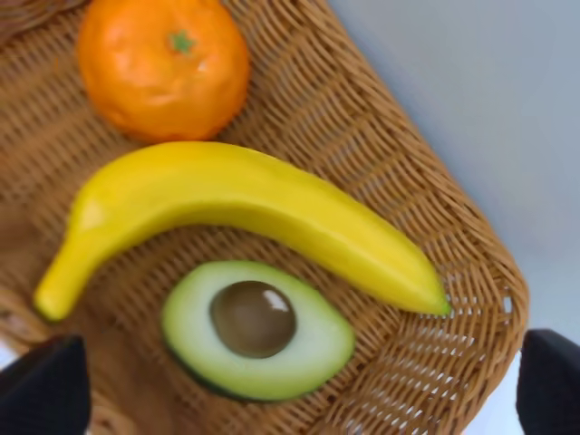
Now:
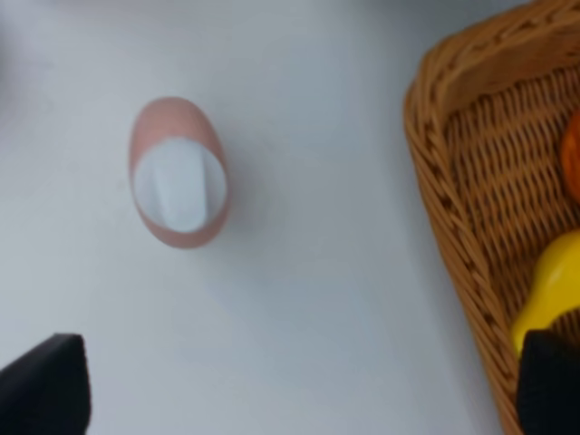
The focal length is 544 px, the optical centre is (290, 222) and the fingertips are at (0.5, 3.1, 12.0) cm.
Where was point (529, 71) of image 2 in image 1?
[31, 18]
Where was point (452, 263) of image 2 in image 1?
out of view
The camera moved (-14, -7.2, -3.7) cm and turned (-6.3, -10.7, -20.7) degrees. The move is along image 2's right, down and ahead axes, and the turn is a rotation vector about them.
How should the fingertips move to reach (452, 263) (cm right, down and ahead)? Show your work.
Match in image 1: out of view, so can't triangulate
Depth by eye: about 23.8 cm
Right of the camera = (x - centre x) * depth / focal length = (452 - 290) * 23.8 / 544 = 7.1 cm
Down from the camera = (y - centre y) * depth / focal length = (263 - 222) * 23.8 / 544 = 1.8 cm
From the fingertips = (right, down, depth) - fingertips = (7.1, 1.8, 23.8) - (0.5, 3.1, 12.0) = (6.6, -1.3, 11.8) cm
Between the fingers? no
